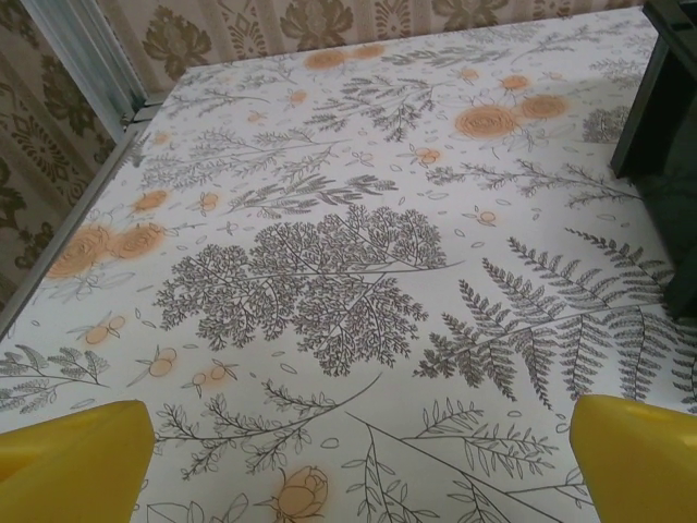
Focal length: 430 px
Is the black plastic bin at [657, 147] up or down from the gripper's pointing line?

up

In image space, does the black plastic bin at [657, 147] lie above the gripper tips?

yes

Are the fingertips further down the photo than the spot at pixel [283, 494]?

no

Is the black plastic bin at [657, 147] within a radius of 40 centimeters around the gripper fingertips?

yes

